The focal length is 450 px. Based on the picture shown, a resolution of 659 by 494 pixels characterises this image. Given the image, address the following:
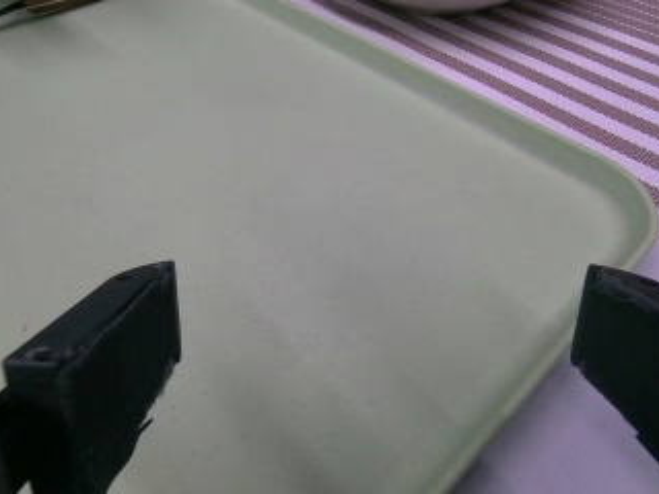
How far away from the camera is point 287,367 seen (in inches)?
5.41

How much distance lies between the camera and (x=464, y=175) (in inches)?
7.50

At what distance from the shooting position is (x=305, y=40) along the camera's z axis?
26.7cm

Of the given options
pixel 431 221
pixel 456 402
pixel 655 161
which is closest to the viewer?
pixel 456 402

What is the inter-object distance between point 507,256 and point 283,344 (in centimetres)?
8.7

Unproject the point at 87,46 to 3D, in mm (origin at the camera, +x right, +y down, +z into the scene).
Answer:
(-147, -122, 270)

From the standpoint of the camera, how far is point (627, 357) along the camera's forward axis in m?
0.079

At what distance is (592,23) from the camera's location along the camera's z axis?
0.284 metres

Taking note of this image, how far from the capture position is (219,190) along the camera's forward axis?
0.617 ft

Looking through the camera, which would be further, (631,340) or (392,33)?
(392,33)

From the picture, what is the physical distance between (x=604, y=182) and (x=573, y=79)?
94mm

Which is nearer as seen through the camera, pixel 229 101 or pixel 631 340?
pixel 631 340

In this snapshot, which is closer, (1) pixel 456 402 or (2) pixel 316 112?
(1) pixel 456 402

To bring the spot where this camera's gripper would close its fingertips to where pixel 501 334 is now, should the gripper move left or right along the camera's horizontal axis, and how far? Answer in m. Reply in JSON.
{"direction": "right", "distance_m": 0.046}

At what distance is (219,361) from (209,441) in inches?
0.95

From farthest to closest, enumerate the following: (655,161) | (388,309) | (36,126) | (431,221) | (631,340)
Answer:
(36,126), (655,161), (431,221), (388,309), (631,340)

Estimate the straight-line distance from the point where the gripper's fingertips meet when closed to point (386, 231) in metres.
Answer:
0.062

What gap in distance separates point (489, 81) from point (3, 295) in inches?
9.59

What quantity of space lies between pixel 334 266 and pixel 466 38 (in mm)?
193

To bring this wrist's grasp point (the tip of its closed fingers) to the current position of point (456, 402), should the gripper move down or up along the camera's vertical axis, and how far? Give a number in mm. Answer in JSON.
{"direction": "down", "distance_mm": 39}

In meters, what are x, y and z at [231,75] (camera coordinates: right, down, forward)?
(-0.054, -0.094, 0.245)

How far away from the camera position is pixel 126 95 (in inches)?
9.24

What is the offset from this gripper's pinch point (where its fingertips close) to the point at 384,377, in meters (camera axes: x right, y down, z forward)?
(0.007, 0.033, 0.023)

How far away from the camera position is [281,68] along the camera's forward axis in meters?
0.248

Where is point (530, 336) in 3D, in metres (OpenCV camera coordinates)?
(0.064, 0.029, 0.142)

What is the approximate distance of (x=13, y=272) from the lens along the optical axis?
16.3 cm
